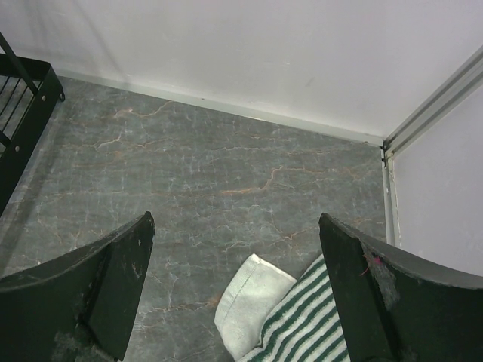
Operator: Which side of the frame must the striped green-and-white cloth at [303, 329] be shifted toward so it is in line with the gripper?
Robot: Left
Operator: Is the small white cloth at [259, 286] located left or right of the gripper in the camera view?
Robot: Right
